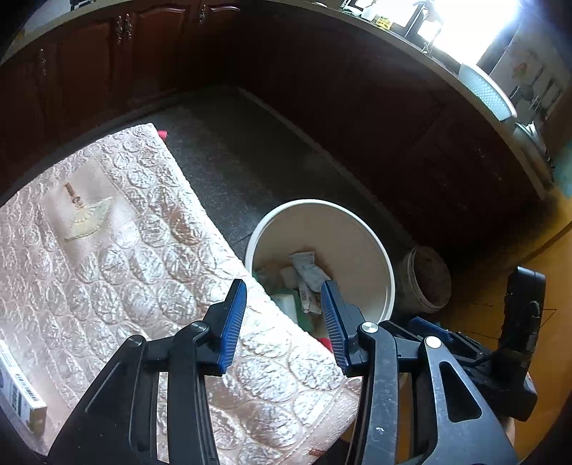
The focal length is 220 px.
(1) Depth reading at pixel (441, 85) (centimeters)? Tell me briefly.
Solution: The depth is 53.7 cm.
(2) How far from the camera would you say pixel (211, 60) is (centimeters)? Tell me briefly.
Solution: Depth: 96.9 cm.
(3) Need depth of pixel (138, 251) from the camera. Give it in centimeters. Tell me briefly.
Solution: Roughly 17.2 cm.
